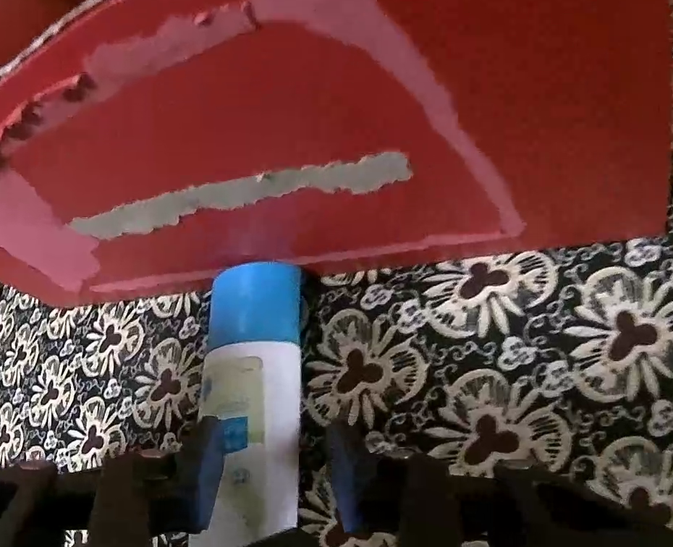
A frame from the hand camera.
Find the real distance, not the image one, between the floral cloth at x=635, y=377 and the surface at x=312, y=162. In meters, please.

0.105 m

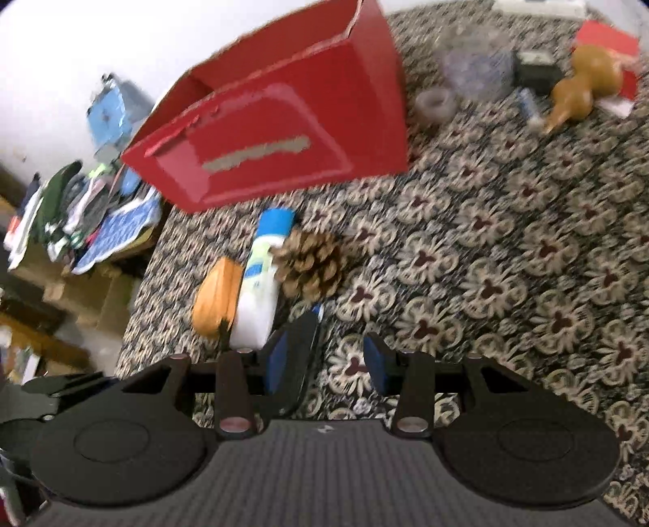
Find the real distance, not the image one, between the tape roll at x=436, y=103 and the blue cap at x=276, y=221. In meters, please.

0.195 m

